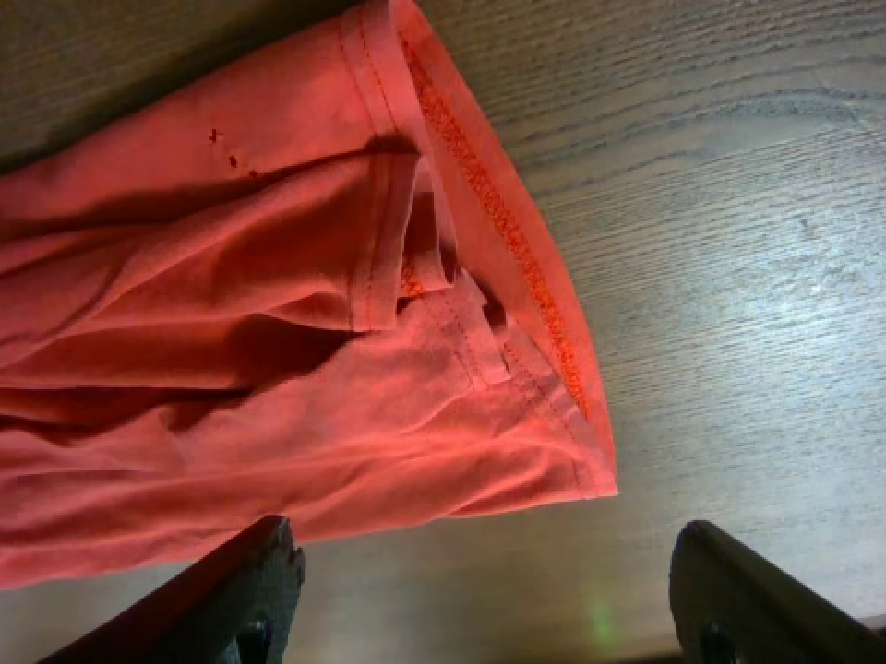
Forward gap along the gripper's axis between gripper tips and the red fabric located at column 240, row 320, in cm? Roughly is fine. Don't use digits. Twelve centimetres
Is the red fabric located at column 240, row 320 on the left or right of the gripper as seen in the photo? Left
